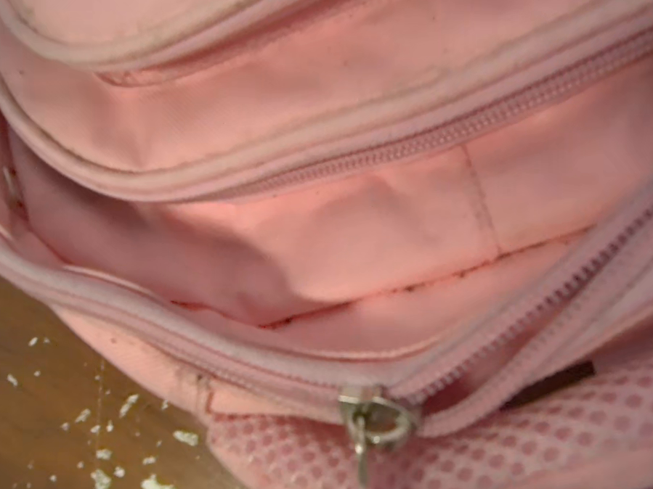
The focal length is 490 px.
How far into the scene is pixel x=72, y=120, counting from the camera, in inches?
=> 5.3 in.
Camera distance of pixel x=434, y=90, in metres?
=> Pixel x=434, y=90 sits about 0.102 m away.
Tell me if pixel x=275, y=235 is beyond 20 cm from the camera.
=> no
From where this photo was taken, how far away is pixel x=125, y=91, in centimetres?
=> Pixel x=125, y=91 sits about 13.3 cm away.
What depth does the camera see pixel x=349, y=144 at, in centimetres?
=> It's roughly 10.9 cm from the lens.
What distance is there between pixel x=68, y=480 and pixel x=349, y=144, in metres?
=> I'd say 0.161 m.
